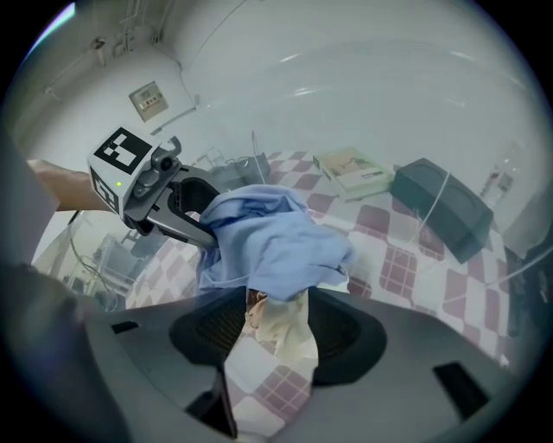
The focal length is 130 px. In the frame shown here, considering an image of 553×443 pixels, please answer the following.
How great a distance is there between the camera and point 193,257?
0.339 m

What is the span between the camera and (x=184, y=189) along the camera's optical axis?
0.539ft

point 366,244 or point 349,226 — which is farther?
point 349,226

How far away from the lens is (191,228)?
0.135 meters

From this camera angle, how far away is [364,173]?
0.300 m

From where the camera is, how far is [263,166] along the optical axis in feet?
1.432

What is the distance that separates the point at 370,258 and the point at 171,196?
0.322 meters

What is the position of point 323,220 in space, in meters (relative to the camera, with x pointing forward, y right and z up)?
(0.287, 0.108, 0.010)

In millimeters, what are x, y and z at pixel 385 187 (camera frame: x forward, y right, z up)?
(272, 283, 97)

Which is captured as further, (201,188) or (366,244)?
(366,244)

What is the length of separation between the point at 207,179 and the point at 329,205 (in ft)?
0.884

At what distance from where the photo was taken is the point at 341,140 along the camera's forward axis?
54.5 centimetres

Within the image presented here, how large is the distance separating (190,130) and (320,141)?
2193 millimetres

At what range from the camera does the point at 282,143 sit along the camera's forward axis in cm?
70.7

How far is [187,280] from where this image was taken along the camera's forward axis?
29.1 cm

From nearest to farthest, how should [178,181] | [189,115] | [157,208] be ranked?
1. [157,208]
2. [178,181]
3. [189,115]

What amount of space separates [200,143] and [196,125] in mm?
305

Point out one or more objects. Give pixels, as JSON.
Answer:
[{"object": "blue garment", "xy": [271, 242]}]
